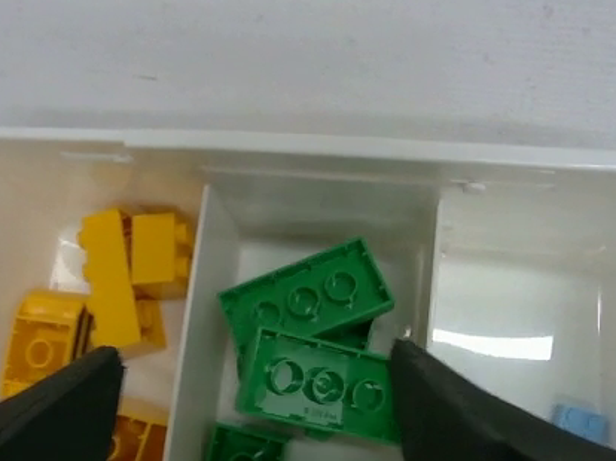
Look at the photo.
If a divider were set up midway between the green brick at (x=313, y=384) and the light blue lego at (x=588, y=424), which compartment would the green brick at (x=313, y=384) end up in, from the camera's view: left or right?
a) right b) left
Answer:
b)
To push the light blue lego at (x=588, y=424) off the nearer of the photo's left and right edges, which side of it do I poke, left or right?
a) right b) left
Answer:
b)
